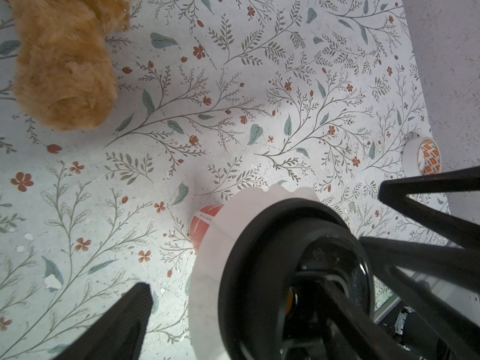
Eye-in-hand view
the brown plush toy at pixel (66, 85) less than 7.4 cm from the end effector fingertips nope
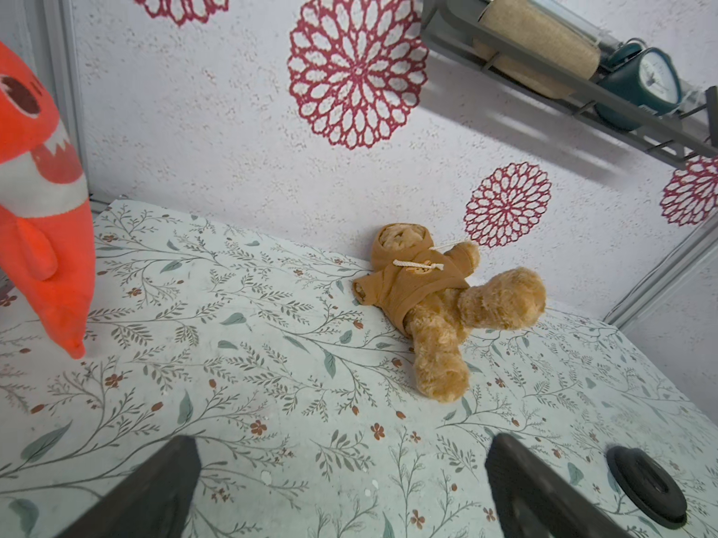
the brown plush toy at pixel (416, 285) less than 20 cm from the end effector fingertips nope
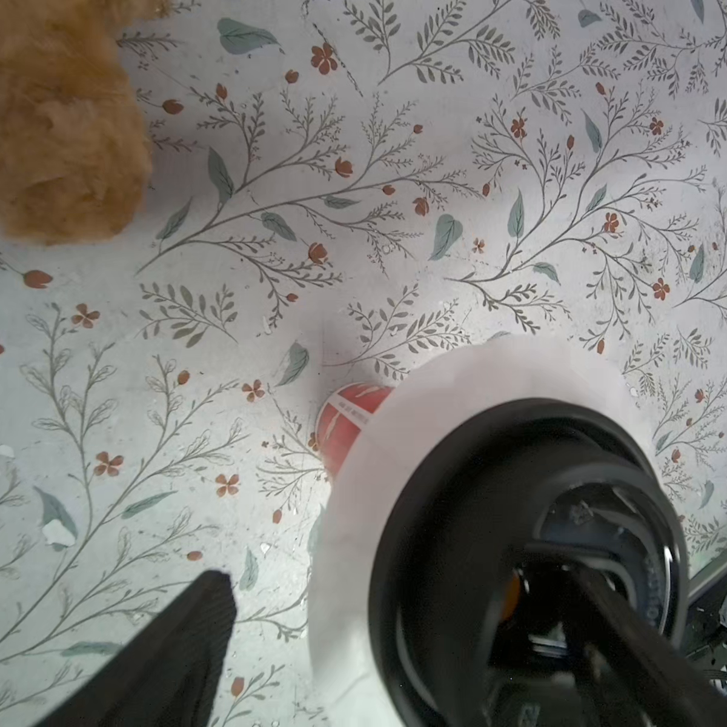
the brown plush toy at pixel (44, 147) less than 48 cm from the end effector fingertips yep
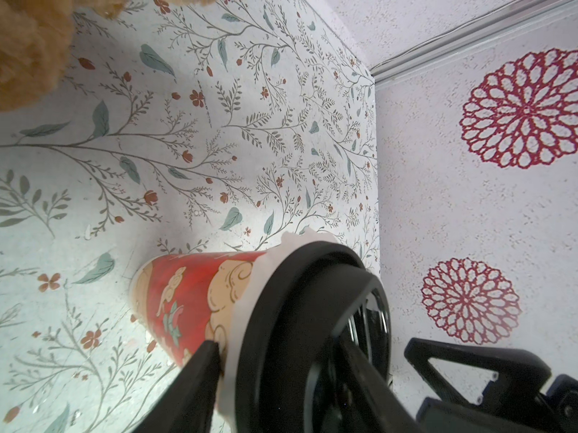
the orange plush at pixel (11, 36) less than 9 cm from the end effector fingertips nope
